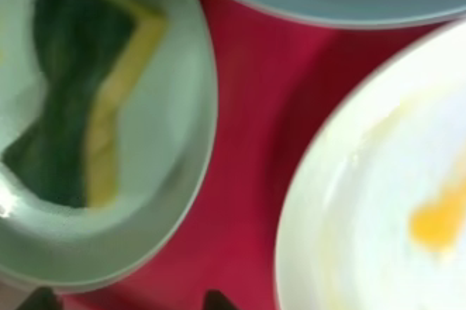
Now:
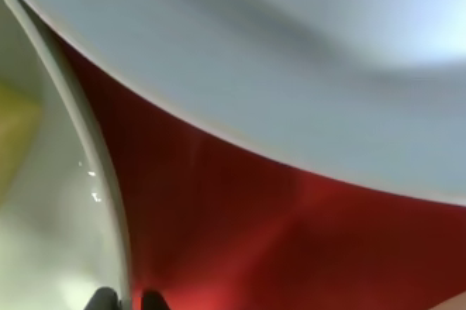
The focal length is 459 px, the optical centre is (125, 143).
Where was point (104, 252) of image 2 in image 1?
[206, 101]
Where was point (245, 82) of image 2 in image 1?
out of view
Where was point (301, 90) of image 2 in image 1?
out of view
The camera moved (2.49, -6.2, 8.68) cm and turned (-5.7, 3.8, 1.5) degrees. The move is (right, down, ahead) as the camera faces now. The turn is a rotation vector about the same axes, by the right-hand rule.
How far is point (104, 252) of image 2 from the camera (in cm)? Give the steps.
In image 1: (206, 101)
Lens distortion: small
Corrected for the turn = (206, 101) rotated by (5.7, -3.8, -1.5) degrees = (174, 53)
Parallax in y = 53 − 252 = -199 px
Pixels from centre = 53 − 143 = -90 px
Depth = (focal length × move down − pixels from centre × move ahead) / parallax = (459 × (-6.2) − (-90) × 8.68) / (-199) = (-2845.8 − (-781.2)) / (-199) = -2064.6 / (-199) = 10.4 cm
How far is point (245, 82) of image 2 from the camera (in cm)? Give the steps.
In image 1: out of view, so can't triangulate
Depth ≈ 7.3 cm
